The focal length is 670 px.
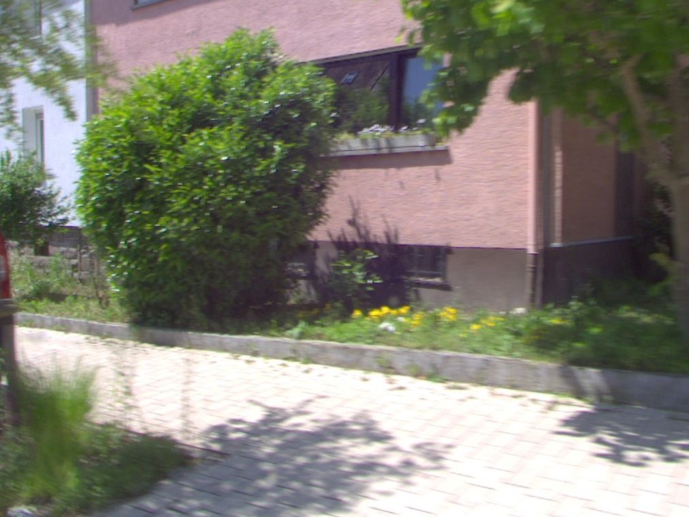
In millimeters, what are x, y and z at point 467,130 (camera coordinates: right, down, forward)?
(1018, -1017, 5488)

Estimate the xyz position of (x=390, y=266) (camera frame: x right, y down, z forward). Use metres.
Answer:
(0.63, 0.11, 9.07)

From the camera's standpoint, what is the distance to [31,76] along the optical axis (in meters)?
4.17

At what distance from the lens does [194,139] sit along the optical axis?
748 cm

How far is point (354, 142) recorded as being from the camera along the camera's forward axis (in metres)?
9.25

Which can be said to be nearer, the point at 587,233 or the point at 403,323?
the point at 403,323

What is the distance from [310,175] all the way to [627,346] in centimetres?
388

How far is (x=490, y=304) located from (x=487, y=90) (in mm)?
3253

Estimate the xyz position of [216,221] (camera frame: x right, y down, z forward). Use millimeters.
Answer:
(-1381, -388, 7310)

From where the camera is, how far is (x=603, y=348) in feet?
17.3

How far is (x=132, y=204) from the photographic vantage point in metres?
7.59

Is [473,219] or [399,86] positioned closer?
[473,219]

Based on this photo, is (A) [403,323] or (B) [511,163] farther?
(B) [511,163]

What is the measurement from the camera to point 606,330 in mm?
6194

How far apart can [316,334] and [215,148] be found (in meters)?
2.20

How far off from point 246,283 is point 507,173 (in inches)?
130

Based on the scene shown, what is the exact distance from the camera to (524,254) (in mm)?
7811

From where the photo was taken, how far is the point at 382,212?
9106mm

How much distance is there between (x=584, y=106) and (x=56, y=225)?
9.46 meters

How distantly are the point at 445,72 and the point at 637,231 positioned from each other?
595 centimetres

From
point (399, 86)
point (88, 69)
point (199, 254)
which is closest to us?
point (88, 69)

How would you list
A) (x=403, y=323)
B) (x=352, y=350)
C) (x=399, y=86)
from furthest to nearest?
(x=399, y=86)
(x=403, y=323)
(x=352, y=350)

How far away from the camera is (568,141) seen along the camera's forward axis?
25.2ft
